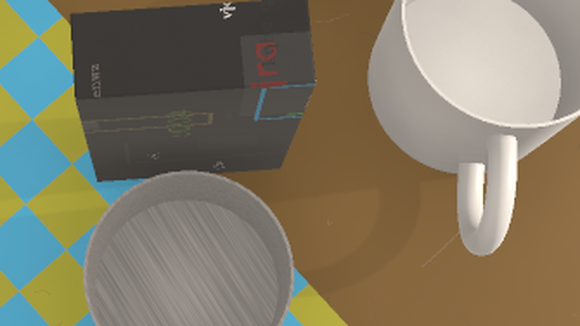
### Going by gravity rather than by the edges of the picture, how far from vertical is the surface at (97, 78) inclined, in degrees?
about 90°

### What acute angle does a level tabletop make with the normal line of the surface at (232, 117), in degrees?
about 0°

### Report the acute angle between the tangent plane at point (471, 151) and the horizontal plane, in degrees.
about 89°

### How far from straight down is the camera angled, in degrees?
about 15°

